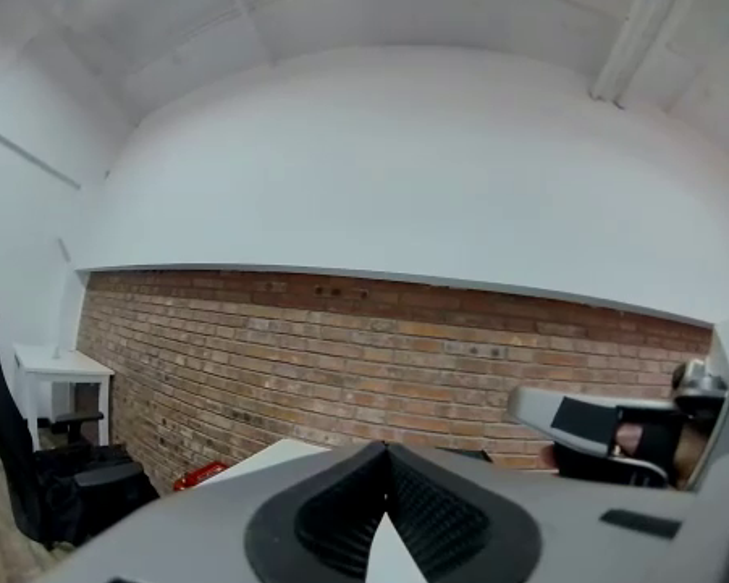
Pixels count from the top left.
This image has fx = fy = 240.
[request] Give the range difference of the point at <162, 356> relative to the point at <498, 225>. Tell me briefly.
[reply] by 30.8 cm
[request] Say the depth of the point at <206, 335>. Tell me briefly.
[reply] 109.4 cm.
[request] Estimate the camera's range to the point at <256, 296>. Tell me briefly.
[reply] It's 109.0 cm away.
[request] Pick the nearer of the point at <543, 383> and the point at <374, 160>. Tell me briefly.
[reply] the point at <543, 383>
[request] How far does the camera sit from the point at <176, 228>? Tell me briefly.
[reply] That's 114.8 cm.
[request] What is the Euclidean distance between the point at <206, 335> and the point at <176, 228>? Tell me briefly.
[reply] Roughly 59.7 cm in a straight line.
